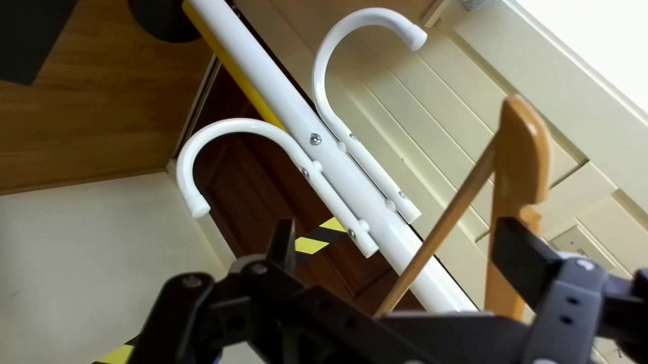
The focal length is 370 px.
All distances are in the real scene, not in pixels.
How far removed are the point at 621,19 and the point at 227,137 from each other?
1.310m

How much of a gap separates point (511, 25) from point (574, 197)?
41.8cm

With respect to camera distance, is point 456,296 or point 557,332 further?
point 456,296

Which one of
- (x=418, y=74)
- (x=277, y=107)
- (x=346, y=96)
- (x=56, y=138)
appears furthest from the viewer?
(x=56, y=138)

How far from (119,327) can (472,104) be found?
4.582 feet

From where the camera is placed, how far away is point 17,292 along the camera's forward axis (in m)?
1.277

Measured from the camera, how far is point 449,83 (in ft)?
3.149

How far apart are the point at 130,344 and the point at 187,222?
112.0 centimetres

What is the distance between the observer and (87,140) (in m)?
1.496

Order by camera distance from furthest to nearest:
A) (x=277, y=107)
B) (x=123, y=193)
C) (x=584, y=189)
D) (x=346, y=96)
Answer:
(x=123, y=193) → (x=346, y=96) → (x=584, y=189) → (x=277, y=107)

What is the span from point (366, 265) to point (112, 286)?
980mm

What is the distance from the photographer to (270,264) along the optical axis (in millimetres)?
118

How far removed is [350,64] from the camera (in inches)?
44.25

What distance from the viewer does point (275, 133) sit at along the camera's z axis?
0.383m

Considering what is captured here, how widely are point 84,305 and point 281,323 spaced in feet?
5.156

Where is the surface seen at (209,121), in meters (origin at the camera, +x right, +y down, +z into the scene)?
(-0.516, -0.281, 1.639)

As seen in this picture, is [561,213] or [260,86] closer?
[260,86]

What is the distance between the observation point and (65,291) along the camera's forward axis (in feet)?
4.416

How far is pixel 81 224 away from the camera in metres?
1.534

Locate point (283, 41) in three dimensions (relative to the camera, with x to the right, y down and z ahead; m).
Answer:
(-0.149, -0.491, 1.275)

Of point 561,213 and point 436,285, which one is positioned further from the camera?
point 561,213

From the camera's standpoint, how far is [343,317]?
0.086 meters

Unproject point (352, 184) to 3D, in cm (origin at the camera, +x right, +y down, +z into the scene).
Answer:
(2.6, 0.0, 37.1)
